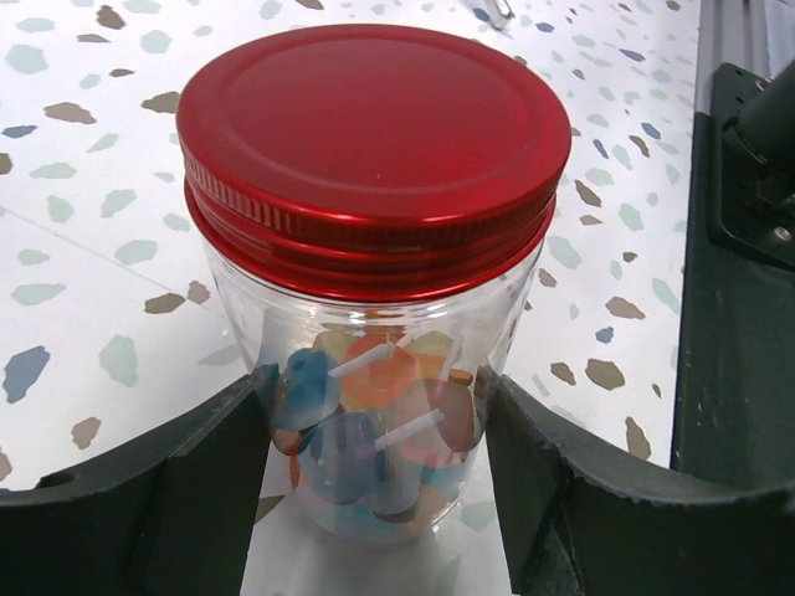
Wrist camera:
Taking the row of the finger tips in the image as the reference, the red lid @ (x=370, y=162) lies above it.
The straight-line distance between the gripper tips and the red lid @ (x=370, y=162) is 92 millimeters.
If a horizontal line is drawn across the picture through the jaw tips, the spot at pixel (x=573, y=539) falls below it.
